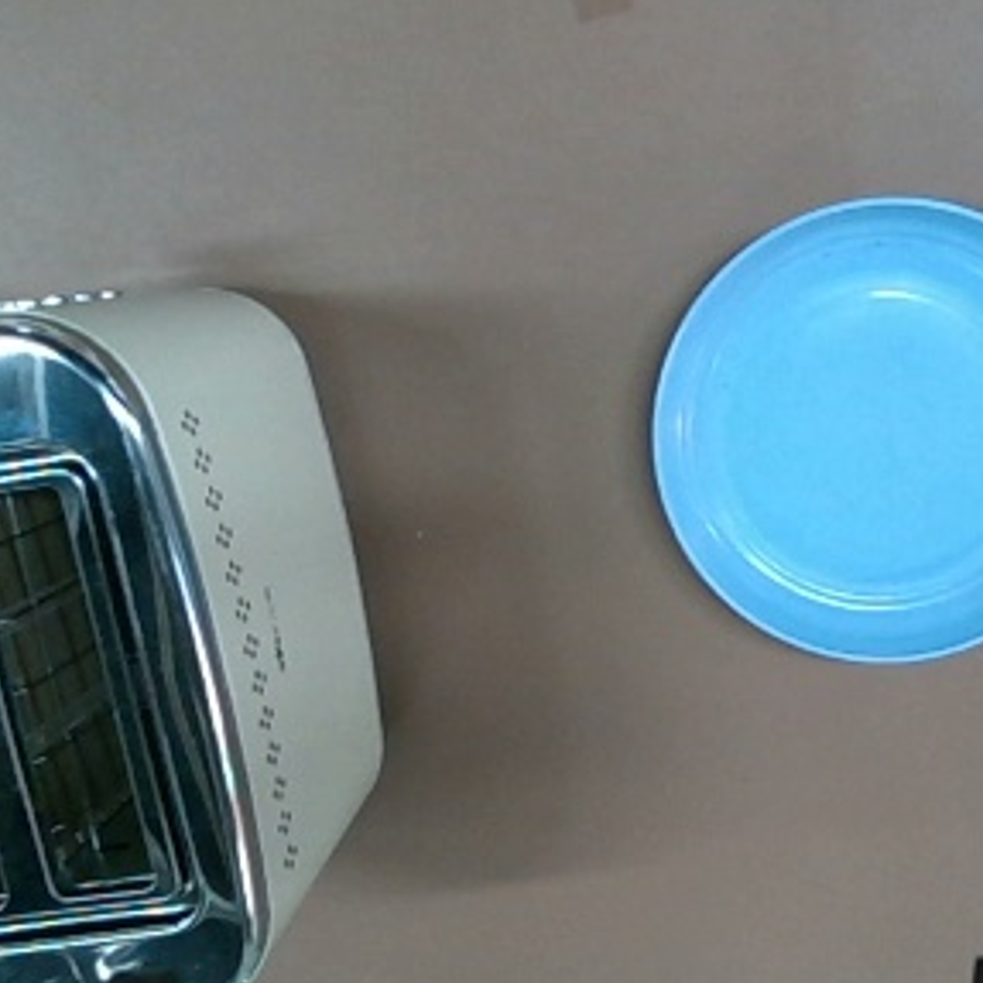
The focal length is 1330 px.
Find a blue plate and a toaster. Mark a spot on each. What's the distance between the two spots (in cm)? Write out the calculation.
Blue plate: pixel (892, 429), depth ≈ 57.7 cm
Toaster: pixel (268, 577), depth ≈ 48.2 cm
Gap across the image ≈ 24.9 cm
Depth gap = 57.7 - 48.2 = 9.5 cm
Straight-line distance = sqrt(gap across the image^2 + depth gap^2) = sqrt(24.9^2 + 9.5^2) = 26.7 cm
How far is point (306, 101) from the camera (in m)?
0.564
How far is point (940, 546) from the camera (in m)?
0.584
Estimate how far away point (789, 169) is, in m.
0.564
